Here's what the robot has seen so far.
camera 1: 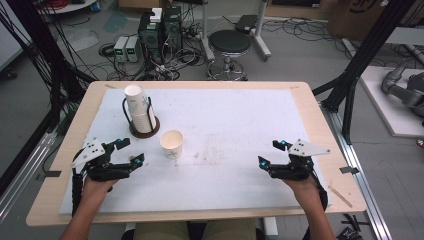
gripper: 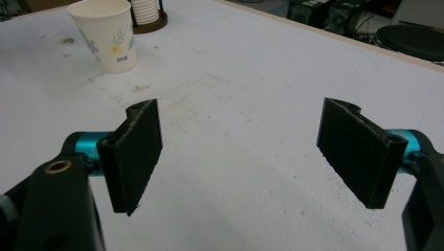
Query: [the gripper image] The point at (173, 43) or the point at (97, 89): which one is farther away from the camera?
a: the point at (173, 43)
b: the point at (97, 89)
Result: a
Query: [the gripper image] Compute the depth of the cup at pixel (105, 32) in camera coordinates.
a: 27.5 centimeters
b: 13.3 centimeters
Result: a
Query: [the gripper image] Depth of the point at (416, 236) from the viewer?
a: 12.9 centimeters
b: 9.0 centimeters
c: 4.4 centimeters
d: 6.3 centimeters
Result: d
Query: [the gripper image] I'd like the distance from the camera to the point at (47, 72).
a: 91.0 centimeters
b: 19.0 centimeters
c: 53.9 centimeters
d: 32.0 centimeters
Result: d
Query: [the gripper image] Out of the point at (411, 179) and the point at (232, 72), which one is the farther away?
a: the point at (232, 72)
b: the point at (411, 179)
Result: a
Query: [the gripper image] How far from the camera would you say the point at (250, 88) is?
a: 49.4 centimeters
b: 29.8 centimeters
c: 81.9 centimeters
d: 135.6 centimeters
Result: b
